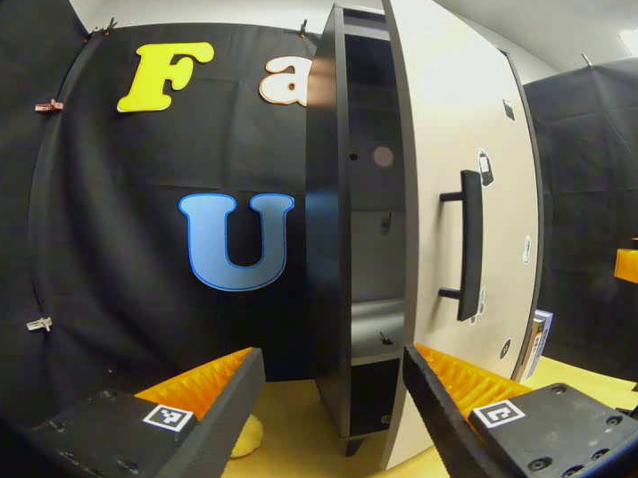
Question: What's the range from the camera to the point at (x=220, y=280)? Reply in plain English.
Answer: Seen from the camera, the point at (x=220, y=280) lies at a depth of 756mm.

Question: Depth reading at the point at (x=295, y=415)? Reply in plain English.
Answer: The camera sees the point at (x=295, y=415) at a depth of 610mm.

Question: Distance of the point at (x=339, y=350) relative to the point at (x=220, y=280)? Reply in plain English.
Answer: The point at (x=339, y=350) lies at a distance from the point at (x=220, y=280) of about 493mm.

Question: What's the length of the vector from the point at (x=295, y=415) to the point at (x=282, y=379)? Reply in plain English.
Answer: The 3D distance between the point at (x=295, y=415) and the point at (x=282, y=379) comes to 212mm.

